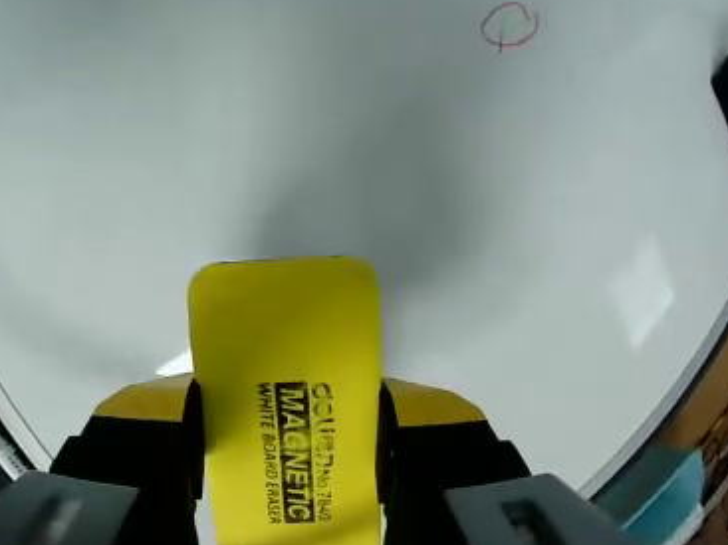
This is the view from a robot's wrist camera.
Query: Is point column 485, row 355 out past 14 inches from the camera?
Result: no
Query: depth of point column 46, row 215
Round it.
Result: 6 inches
Query: Measure point column 288, row 139 to point column 46, row 215, straight line. Round it.
Result: 5 inches
